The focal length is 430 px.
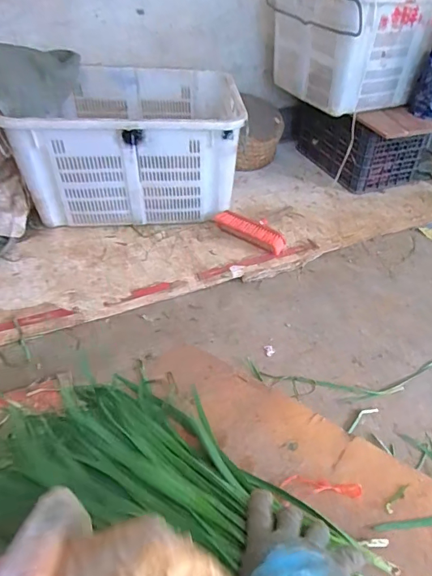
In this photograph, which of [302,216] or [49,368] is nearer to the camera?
[49,368]

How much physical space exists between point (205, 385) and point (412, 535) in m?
0.288

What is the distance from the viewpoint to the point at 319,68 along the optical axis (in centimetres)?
148.5

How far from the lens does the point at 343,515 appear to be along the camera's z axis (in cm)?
43.3

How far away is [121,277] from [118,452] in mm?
846

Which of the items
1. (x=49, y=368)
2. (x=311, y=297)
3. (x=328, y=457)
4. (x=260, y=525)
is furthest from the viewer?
(x=311, y=297)

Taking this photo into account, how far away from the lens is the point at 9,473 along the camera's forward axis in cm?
47.7

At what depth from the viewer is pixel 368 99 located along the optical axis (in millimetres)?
1492

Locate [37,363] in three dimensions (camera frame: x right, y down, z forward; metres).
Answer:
(-0.403, 0.173, 1.013)

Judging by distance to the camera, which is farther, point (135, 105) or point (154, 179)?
point (135, 105)

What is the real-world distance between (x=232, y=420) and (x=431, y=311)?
2.899ft

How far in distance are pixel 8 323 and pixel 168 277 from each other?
0.414 m

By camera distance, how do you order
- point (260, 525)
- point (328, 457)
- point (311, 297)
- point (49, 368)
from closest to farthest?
point (260, 525), point (328, 457), point (49, 368), point (311, 297)

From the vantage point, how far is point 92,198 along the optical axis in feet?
4.331

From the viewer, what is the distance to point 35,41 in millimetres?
1441

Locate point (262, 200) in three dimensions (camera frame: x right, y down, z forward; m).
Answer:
(0.175, -0.323, 1.571)

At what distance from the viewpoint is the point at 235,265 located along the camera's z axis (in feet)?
4.153

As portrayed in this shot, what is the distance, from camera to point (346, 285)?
4.057 feet

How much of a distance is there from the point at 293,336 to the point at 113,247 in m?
0.628

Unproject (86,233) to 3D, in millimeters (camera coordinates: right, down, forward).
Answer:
(-401, -171, 1388)

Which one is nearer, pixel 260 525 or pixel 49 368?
pixel 260 525

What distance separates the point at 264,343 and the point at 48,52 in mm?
1160

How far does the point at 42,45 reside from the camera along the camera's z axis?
57.50 inches
